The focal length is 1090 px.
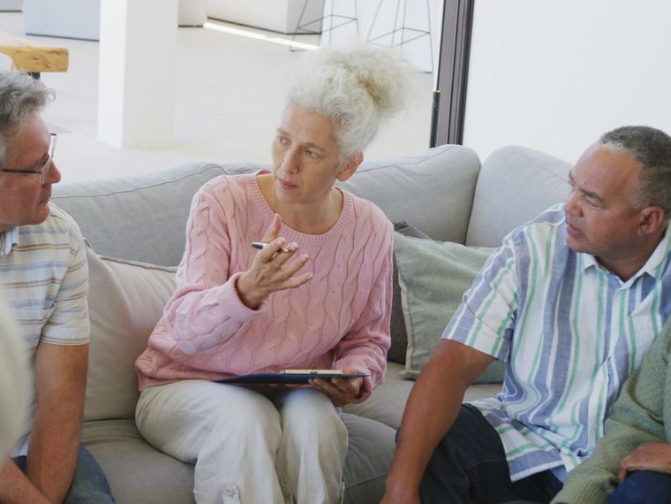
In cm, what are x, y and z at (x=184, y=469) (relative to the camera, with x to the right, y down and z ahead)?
(-31, 44, 224)

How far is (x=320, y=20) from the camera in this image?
11.9m

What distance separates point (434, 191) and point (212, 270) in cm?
123

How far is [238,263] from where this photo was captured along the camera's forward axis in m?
2.30

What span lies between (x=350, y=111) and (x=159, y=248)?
68cm

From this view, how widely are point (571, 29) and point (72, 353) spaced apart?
3.17 metres

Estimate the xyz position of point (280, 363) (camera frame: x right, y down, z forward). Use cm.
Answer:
(-12, 24, 230)

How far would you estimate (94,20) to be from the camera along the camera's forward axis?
417 inches

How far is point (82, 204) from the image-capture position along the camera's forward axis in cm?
261

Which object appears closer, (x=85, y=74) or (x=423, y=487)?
(x=423, y=487)

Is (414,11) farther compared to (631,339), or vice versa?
(414,11)

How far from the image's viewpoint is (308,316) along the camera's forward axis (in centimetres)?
234

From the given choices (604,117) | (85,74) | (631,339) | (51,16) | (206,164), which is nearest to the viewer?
(631,339)

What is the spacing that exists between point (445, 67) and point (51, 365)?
3497mm

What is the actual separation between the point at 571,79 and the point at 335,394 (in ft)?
9.25

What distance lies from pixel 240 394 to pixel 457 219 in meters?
1.41

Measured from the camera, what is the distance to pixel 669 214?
2223 mm

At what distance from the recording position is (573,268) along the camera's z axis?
2.26 m

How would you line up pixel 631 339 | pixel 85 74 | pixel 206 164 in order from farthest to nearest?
1. pixel 85 74
2. pixel 206 164
3. pixel 631 339

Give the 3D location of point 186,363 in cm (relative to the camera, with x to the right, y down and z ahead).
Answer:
(-31, 24, 231)

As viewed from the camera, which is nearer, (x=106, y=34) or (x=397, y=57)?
(x=397, y=57)

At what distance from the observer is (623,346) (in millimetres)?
2219

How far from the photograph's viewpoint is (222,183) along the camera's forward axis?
236 cm
